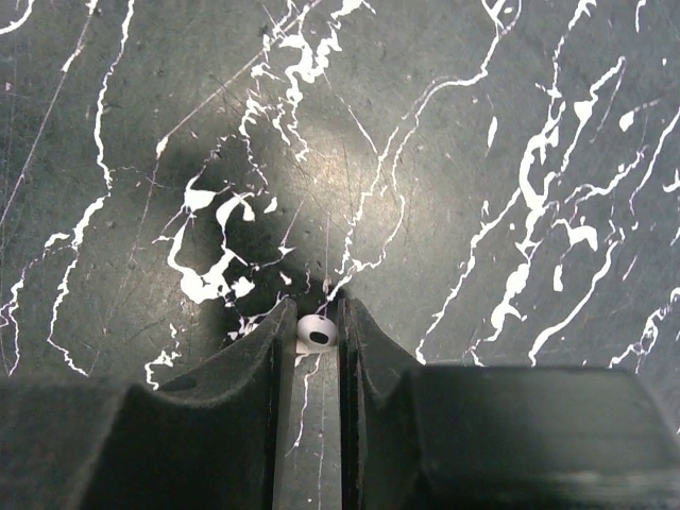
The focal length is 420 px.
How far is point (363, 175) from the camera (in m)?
0.149
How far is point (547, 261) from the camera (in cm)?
17.3
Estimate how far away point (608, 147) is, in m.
0.166
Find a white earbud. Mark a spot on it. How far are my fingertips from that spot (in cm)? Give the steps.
Where the fingertips would meet: at (317, 306), depth ≈ 14.9 cm
White earbud: at (317, 332), depth ≈ 15.1 cm
Ahead = object depth − fingertip depth = 15.1 − 14.9 = 0.2 cm
Right of the fingertips ≈ 0.0 cm
Down from the fingertips ≈ 0.9 cm
Distance = √(ahead² + right² + down²) = √(0.2² + 0.0² + 0.9²) = 0.9 cm
